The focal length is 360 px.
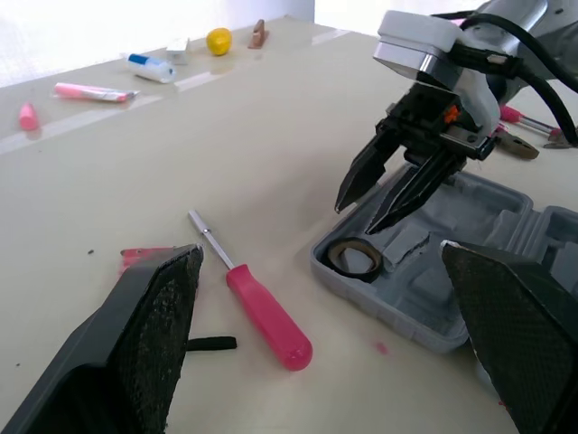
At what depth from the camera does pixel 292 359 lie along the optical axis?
8.10 inches

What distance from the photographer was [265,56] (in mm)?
655

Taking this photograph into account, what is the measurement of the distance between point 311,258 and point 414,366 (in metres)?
0.095

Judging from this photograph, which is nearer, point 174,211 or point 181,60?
point 174,211

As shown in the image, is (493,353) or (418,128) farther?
(418,128)

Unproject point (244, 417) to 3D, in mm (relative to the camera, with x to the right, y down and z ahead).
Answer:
(-26, 106, 189)

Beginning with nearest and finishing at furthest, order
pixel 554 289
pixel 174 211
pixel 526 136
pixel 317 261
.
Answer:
pixel 554 289, pixel 317 261, pixel 174 211, pixel 526 136

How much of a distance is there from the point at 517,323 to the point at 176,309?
0.072 m

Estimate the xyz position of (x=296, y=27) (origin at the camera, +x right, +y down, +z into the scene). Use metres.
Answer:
(0.009, -0.439, 0.815)

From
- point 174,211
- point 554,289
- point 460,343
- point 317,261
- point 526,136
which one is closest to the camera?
point 554,289

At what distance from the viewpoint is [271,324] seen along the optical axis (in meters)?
0.220

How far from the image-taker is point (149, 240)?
0.942ft

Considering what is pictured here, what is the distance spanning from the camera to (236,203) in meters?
0.326

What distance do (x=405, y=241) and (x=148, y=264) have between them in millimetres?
231

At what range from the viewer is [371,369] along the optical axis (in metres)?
0.212

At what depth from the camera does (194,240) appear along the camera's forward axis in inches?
11.36

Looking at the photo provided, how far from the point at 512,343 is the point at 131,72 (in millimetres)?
654

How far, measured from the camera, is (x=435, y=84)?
19.4 centimetres

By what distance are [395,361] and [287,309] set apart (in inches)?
2.94

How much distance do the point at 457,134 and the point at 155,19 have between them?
0.626 meters

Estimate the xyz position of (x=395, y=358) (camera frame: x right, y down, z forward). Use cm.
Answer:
(6.3, 8.6, 21.7)

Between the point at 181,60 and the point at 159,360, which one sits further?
the point at 181,60

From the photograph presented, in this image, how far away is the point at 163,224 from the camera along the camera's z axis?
11.89 inches
